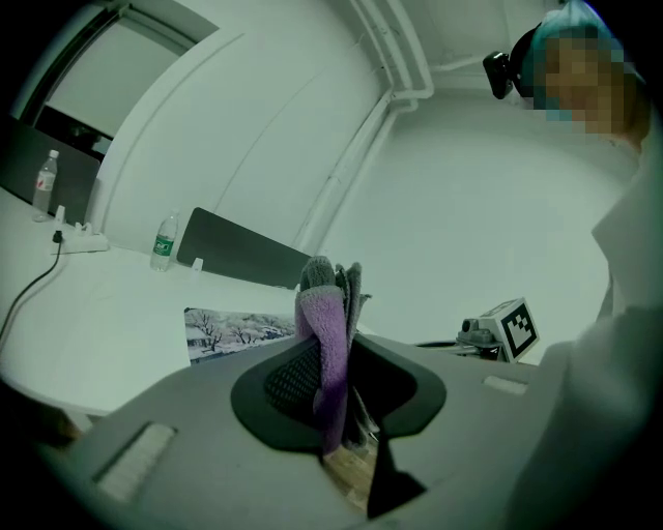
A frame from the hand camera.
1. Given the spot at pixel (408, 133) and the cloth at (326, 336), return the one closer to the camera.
cloth at (326, 336)
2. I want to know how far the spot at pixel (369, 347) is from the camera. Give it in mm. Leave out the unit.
79
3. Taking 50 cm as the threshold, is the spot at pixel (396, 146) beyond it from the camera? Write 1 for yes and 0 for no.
1
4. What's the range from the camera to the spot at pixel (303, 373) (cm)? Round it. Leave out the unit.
7
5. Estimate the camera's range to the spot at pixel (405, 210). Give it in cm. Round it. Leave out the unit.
106
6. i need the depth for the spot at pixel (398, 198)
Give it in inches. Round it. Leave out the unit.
43
